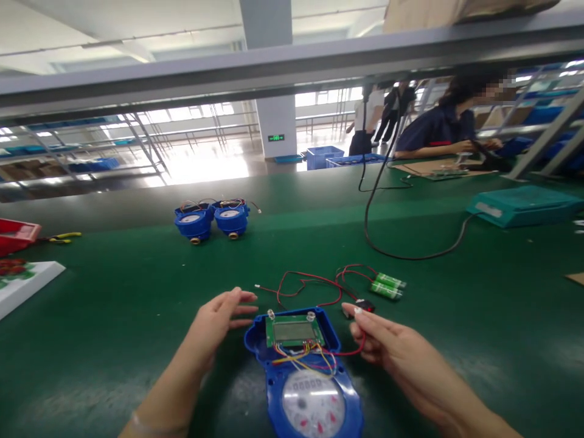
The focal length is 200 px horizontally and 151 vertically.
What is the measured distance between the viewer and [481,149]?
0.954 meters

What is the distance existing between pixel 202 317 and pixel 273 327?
0.317ft

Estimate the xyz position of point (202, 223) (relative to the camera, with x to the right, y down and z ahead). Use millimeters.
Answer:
(-252, 17, 521)

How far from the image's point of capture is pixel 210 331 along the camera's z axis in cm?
22.5

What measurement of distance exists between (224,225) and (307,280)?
27.6cm

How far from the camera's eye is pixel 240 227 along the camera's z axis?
0.534 meters

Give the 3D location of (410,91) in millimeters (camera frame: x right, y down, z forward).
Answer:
(2317, -3391, 4260)

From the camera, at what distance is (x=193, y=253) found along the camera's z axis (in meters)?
0.508

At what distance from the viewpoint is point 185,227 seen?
498 millimetres

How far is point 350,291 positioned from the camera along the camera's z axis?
38.9cm

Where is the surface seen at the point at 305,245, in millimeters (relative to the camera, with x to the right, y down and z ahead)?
(33, 94, 525)

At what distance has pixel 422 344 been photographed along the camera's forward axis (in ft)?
0.754

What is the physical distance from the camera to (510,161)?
934 millimetres

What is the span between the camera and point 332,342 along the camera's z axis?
0.234 meters
